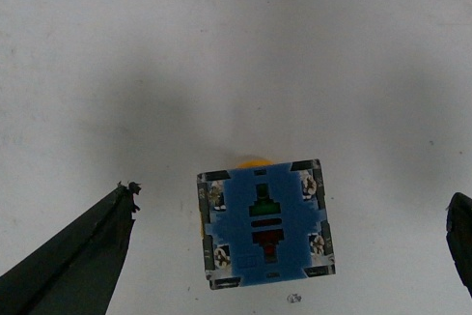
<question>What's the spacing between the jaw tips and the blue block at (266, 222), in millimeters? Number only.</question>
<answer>10</answer>
